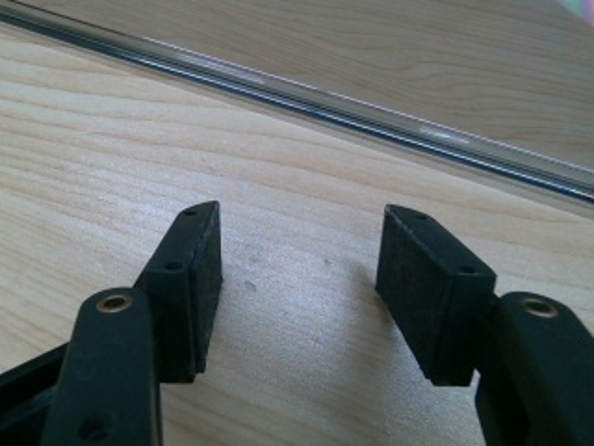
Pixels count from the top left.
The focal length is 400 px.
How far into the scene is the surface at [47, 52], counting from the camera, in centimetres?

Roughly 14.5cm.

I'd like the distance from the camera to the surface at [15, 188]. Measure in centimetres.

Around 11.4cm.

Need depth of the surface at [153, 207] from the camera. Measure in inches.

Close to 4.6in.

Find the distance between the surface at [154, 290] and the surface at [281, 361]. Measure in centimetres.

About 4.4cm apart.

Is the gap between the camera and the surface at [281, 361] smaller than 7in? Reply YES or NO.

YES

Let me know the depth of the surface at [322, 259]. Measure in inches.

Around 4.5in.

